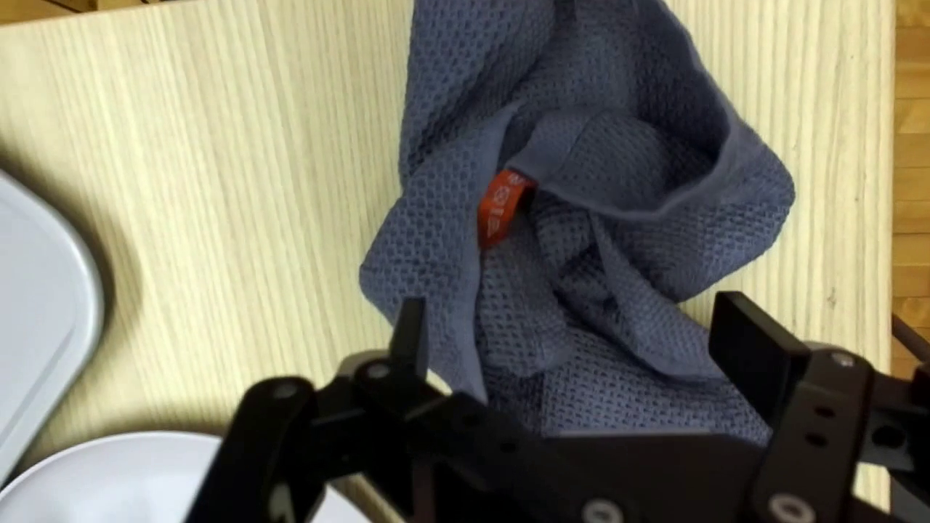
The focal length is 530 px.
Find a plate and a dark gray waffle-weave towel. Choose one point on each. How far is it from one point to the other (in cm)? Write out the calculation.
Plate: at (124, 478), depth ≈ 28.7 cm
Dark gray waffle-weave towel: at (563, 91), depth ≈ 23.7 cm
Difference across the image ≈ 30.0 cm
Depth difference = 28.7 − 23.7 = 5.0 cm
Total distance = √(difference across the image² + depth difference²) = √(30.0² + 5.0²) = 30.4 cm
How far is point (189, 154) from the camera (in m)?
0.26
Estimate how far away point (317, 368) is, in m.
0.28
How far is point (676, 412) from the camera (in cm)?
24.7
